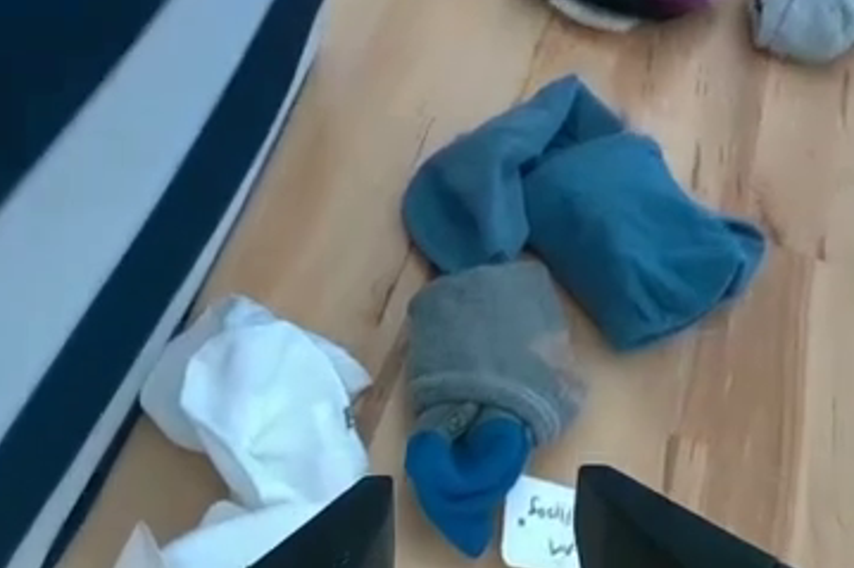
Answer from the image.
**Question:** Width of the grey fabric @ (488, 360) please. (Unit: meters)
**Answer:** ~0.066 m

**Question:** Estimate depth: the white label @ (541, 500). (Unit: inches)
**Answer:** ~12.6 in

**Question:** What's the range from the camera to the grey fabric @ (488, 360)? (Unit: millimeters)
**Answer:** ~309 mm

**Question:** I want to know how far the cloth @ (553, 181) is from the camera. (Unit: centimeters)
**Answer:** ~36.2 cm

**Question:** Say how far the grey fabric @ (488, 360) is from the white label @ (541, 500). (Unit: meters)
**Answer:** ~0.063 m

